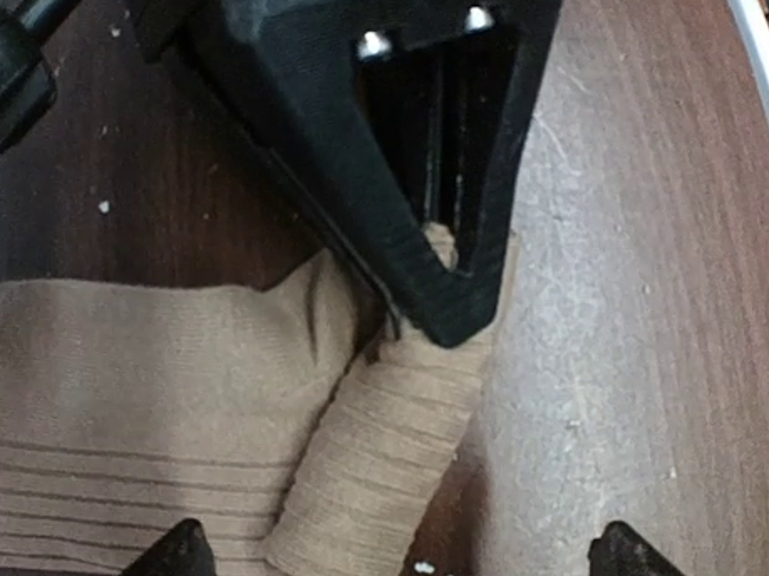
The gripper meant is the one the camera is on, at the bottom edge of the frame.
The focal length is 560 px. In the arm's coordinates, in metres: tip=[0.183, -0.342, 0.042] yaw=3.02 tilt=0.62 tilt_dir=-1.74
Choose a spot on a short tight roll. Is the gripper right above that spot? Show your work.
Short tight roll: pixel (382, 466)
Spot straight below the gripper: (400, 535)
Offset right in the picture ~ -0.003 m
Offset up in the picture ~ 0.016 m
Picture right, in the arm's axes = (cos(yaw), sin(yaw)) = (cos(3.02), sin(3.02)) = (-0.993, 0.121)
Picture up, in the arm's axes = (-sin(yaw), cos(yaw)) = (-0.121, -0.993)
Move = offset right * picture right + offset up * picture up = -0.003 * (-0.993, 0.121) + 0.016 * (-0.121, -0.993) = (0.001, -0.016) m
Goal = tip + move = (0.183, -0.342) + (0.001, -0.016) = (0.184, -0.358) m
Length of the move = sqrt(0.001**2 + (-0.016)**2) = 0.016 m
Lined up (within 0.02 m)? 0.016 < 0.02, so yes
